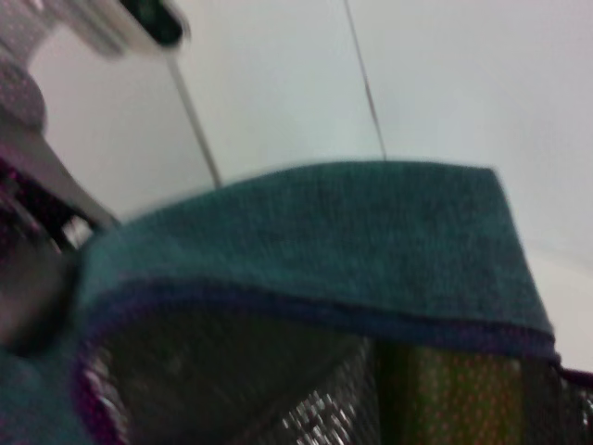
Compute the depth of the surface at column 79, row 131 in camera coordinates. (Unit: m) Roughly 1.409 m
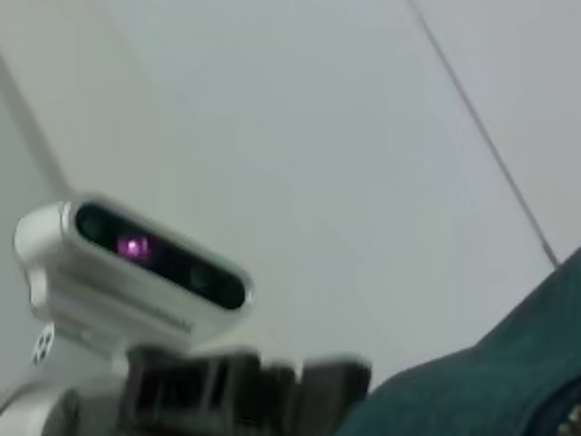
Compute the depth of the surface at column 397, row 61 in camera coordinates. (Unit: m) Roughly 0.766 m
